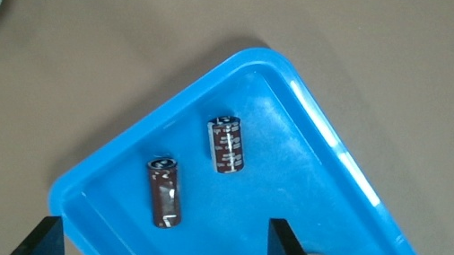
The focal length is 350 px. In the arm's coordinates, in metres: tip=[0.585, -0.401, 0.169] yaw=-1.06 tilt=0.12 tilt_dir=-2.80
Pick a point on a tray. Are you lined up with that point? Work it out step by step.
Tray: at (301, 182)
Where the gripper would land: (180, 132)
Error right in the image ≈ 0.118 m
Error up in the image ≈ -0.053 m
Image right, in the arm's axes = (cos(yaw), sin(yaw)) = (cos(-1.06), sin(-1.06)) = (0.489, -0.872)
Image up, in the arm's axes = (-sin(yaw), cos(yaw)) = (0.872, 0.489)
Move = error right · image right + error up · image up = 0.118 · (0.489, -0.872) + (-0.053) · (0.872, 0.489) = (0.011, -0.129) m
Target = tip + move = (0.585, -0.401) + (0.011, -0.129) = (0.596, -0.530) m
Length of the move = √(0.011² + (-0.129)²) = 0.129 m
Lined up (within 0.02 m)? 0.129 ≥ 0.02, so no
